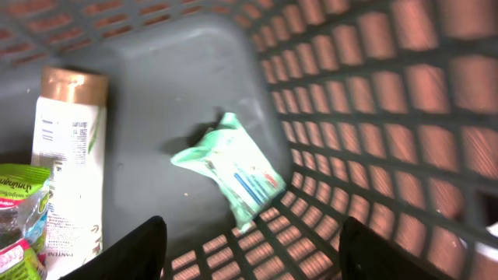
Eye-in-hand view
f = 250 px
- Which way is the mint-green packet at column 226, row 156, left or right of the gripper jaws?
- Left
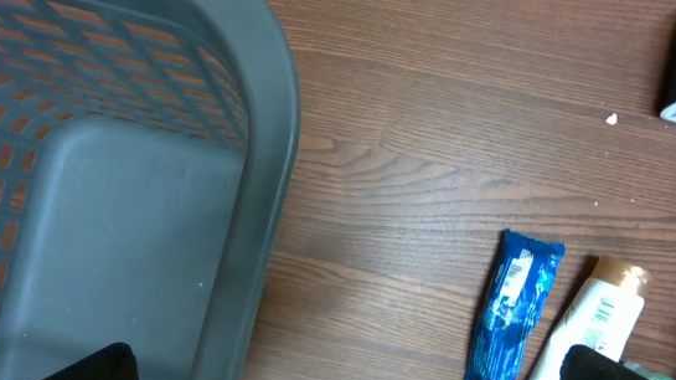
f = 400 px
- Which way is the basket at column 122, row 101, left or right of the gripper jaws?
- Left
